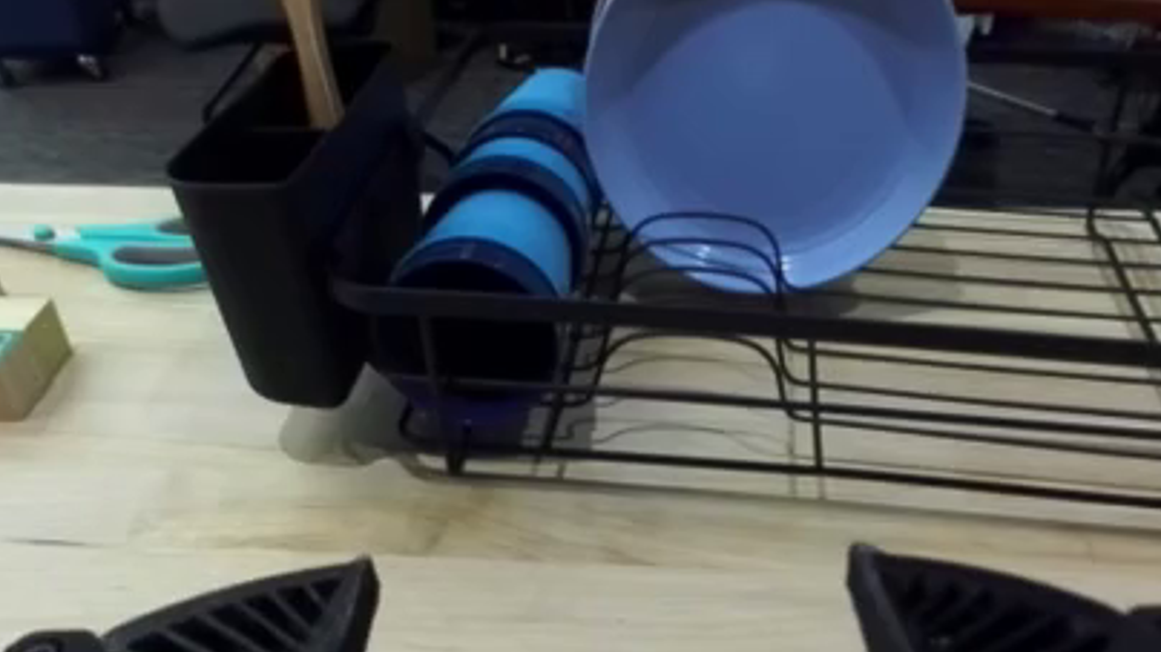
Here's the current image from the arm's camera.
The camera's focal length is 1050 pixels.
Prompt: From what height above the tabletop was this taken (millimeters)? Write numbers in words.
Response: Two hundred eighty-six millimetres.

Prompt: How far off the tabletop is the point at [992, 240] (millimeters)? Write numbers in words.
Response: Zero millimetres.

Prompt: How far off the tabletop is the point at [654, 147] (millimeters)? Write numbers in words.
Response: Seventy-seven millimetres.

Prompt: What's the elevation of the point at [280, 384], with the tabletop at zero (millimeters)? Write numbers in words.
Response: Forty-three millimetres.

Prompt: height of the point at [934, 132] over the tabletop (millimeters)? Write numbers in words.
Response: Ninety-one millimetres.

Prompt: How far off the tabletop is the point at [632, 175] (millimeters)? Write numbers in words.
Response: Sixty-six millimetres.

